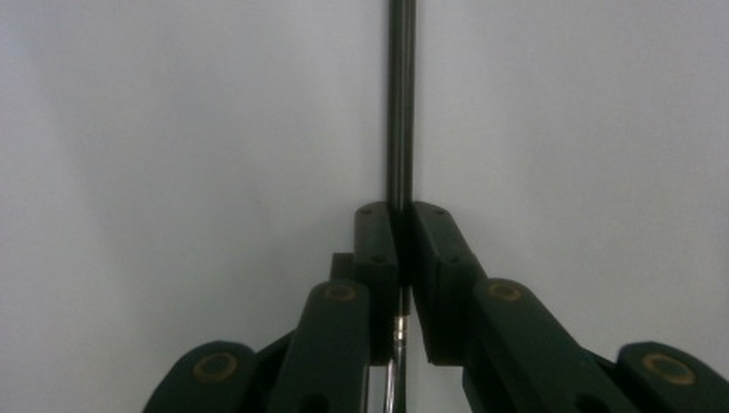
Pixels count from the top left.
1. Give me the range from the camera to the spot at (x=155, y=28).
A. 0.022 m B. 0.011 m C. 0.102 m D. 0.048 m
C
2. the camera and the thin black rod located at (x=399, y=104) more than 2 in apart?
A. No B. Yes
B
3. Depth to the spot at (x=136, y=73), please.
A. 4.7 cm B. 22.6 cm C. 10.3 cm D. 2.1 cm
C
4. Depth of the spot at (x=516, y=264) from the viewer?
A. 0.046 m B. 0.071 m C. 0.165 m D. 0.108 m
D
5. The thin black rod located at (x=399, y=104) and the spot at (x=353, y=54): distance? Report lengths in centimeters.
1.9 cm
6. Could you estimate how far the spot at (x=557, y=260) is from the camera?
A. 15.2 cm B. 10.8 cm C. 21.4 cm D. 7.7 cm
B
